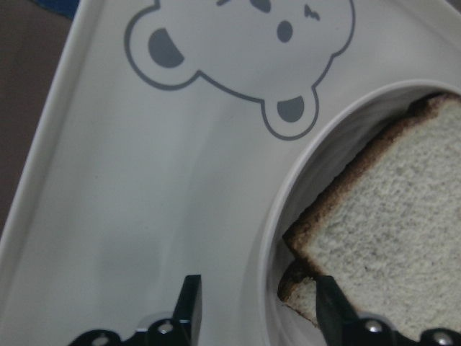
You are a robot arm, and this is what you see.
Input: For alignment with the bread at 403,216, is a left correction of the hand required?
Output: no
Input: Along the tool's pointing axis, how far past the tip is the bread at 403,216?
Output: 0.9 centimeters
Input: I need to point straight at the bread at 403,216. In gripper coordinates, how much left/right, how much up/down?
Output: 7.2 centimeters to the right; 3.6 centimeters up
